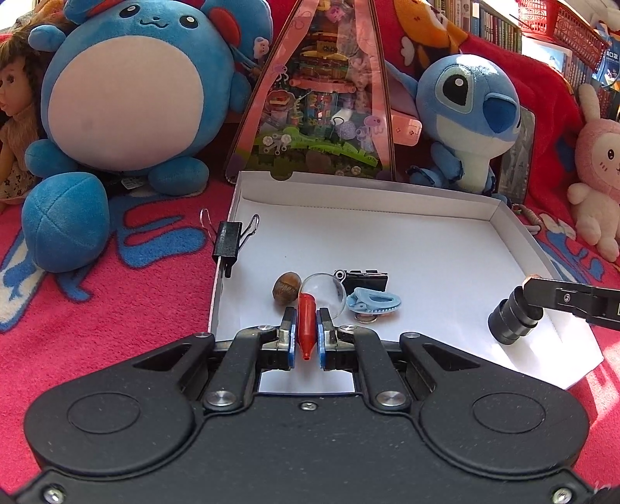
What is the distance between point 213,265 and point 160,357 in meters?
0.13

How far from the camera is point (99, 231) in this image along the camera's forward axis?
0.17 meters

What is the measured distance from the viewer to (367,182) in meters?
0.26

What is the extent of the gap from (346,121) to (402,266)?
0.489 ft

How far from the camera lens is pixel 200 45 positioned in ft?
0.64

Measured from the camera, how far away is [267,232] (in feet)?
0.77

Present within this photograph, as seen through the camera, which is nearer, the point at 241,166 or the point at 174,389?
the point at 174,389

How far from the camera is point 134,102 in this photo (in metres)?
0.18

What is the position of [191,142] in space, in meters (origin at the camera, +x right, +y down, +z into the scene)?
(-0.107, -0.093, 0.238)

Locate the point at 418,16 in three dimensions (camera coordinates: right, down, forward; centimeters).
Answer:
(14.0, -28.9, 26.2)

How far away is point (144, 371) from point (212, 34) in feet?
0.89

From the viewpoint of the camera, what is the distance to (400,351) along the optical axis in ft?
0.30

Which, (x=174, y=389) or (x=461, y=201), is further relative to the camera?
(x=461, y=201)

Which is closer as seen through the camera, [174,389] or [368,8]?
[174,389]

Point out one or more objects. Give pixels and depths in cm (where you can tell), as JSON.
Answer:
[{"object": "brown nut", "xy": [287, 291], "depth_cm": 17.7}, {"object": "clear round lens", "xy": [328, 291]}, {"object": "pink triangular display box", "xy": [318, 93], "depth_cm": 25.3}, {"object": "black cylinder", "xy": [514, 322], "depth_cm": 16.9}, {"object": "white shallow box", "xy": [426, 248], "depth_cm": 25.2}, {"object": "blue hair clip", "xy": [374, 302], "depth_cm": 18.1}]

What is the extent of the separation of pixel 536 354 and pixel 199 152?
377 mm

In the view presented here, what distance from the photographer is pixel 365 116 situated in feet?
0.85

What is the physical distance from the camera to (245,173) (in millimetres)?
246
